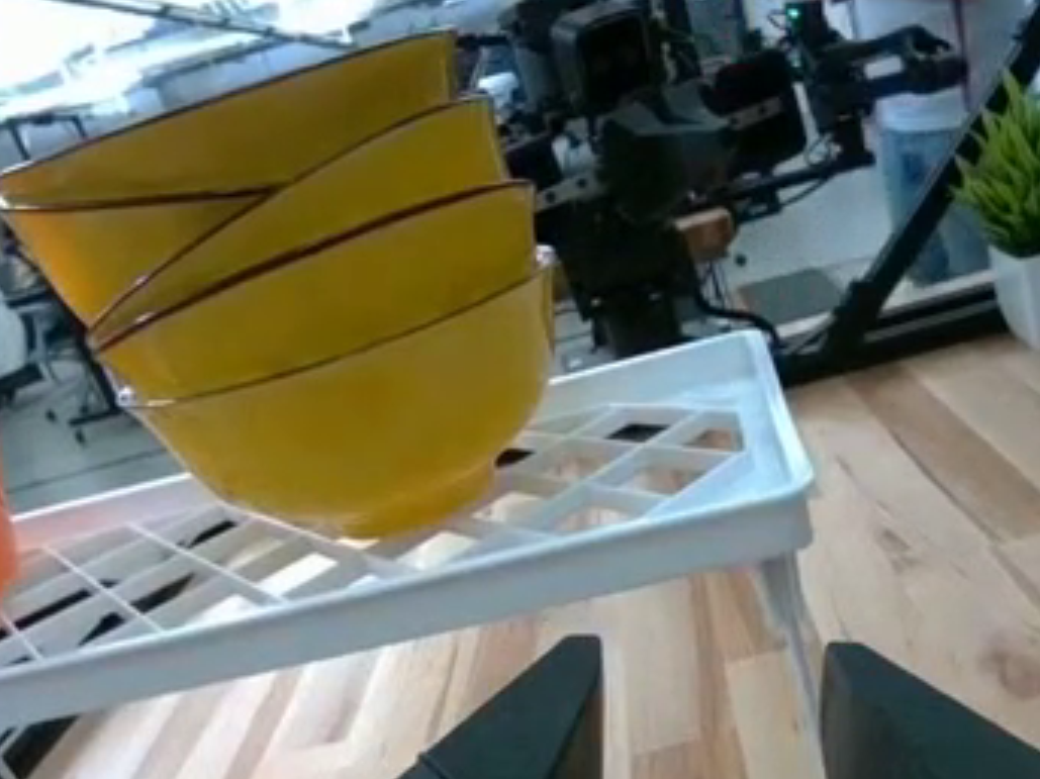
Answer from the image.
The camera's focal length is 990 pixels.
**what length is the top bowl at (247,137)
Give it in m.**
0.092 meters

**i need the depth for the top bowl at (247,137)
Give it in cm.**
20.4 centimeters

